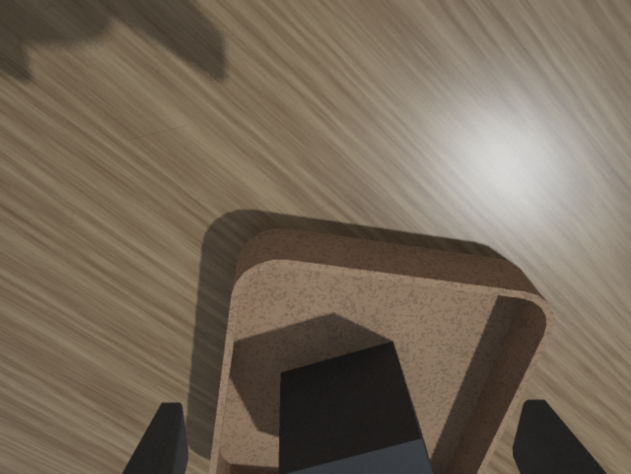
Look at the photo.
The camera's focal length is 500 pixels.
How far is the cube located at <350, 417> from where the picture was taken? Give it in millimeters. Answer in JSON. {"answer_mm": 222}
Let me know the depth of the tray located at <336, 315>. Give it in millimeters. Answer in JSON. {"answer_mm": 247}
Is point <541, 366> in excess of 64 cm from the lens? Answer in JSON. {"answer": false}
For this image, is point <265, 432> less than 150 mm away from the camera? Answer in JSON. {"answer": false}
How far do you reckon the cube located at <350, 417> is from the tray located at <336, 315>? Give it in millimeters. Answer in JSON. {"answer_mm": 48}
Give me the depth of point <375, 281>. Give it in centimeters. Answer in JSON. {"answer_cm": 23.9}
